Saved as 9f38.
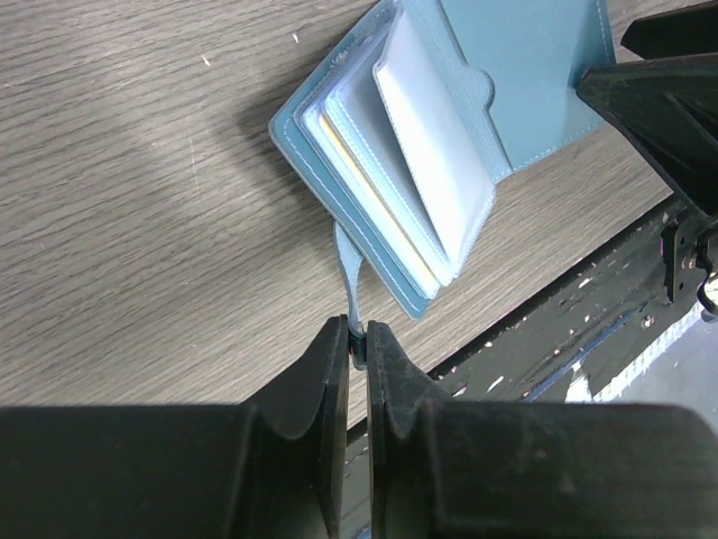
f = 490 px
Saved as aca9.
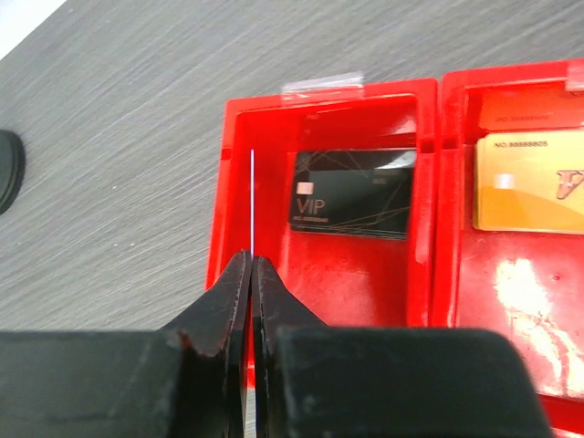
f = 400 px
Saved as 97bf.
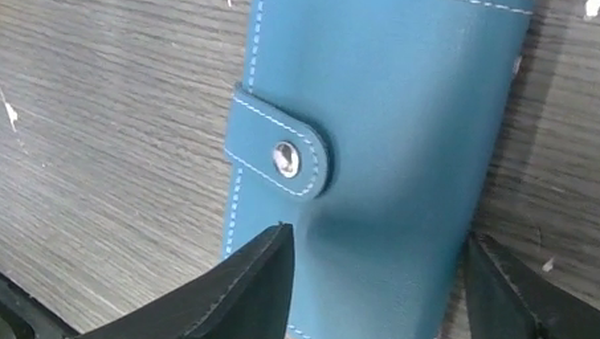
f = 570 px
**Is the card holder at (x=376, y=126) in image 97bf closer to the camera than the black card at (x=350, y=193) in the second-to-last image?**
yes

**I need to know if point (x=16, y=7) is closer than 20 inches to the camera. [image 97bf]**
yes

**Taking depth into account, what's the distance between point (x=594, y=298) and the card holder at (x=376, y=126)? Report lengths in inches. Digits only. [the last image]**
2.6

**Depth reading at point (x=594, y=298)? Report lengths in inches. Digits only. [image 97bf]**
5.0

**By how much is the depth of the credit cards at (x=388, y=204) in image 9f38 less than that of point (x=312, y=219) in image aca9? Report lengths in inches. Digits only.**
4.0

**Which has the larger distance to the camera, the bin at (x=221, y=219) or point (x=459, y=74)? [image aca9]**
bin at (x=221, y=219)

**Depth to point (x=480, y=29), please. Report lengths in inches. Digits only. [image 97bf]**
4.6

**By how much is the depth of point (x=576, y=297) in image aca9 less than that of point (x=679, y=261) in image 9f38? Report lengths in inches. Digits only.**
5.2

